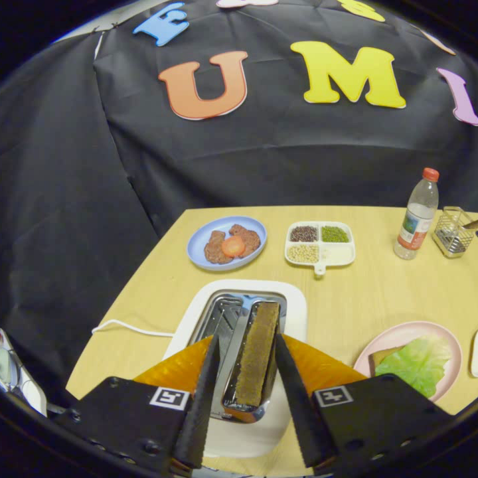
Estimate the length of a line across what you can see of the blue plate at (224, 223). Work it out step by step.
Actual size: about 20.8 cm
Edges: (188, 256), (265, 230)
Size in pixels = sqrt((265 - 188)^2 + (256 - 230)^2) = 81 px
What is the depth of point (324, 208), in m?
0.648
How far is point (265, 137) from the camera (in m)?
0.628
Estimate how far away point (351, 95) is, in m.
0.468
